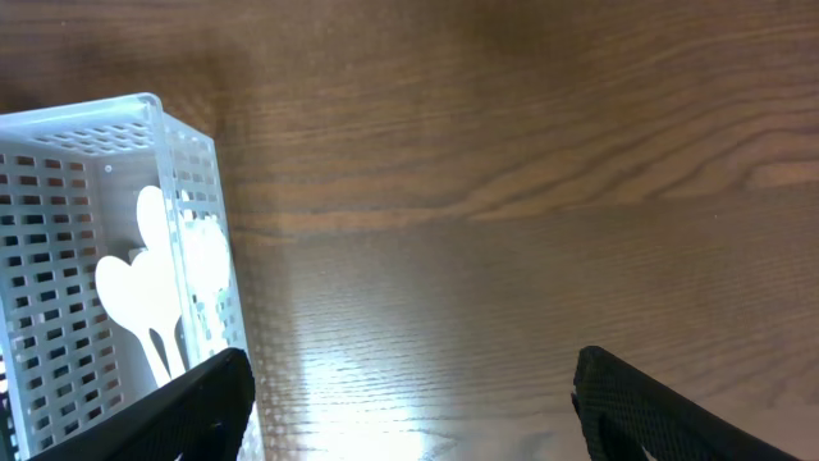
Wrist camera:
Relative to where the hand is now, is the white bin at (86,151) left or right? Left, judging by the image.
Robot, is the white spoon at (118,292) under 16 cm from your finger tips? no
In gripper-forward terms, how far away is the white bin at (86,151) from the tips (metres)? Close to 0.239 m.
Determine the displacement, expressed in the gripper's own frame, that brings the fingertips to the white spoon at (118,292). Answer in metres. You'd move 0.228 m to the left, 0.109 m down and 0.201 m forward.
